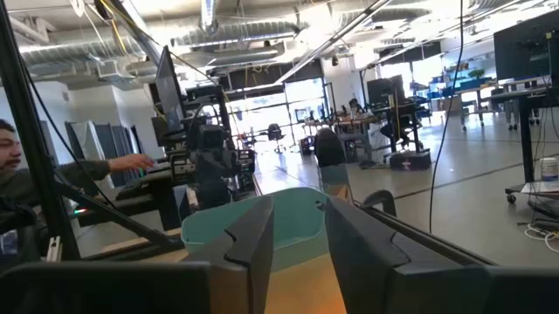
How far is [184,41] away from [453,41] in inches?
193.07

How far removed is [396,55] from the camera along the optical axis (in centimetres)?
538.7

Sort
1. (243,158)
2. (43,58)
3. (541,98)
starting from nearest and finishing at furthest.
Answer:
(243,158) < (541,98) < (43,58)

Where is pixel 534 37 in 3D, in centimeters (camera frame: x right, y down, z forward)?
(199.0, -94.0, 216.5)

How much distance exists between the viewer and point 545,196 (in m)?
2.206

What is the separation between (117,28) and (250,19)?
1.792 meters

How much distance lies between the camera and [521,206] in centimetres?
235.4

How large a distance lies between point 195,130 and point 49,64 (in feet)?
14.436

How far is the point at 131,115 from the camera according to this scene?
535.5cm

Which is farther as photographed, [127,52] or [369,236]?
[127,52]

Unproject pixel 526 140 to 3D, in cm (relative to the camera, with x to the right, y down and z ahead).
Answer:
(219.6, -15.5, 245.8)

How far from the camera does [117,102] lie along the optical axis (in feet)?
17.211

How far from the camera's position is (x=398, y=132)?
13.362 feet

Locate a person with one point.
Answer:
(10, 161)

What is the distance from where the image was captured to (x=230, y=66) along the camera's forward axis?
5.360 metres

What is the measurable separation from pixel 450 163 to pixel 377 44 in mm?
2716

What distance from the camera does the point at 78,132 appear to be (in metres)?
4.371

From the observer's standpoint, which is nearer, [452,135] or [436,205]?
[436,205]
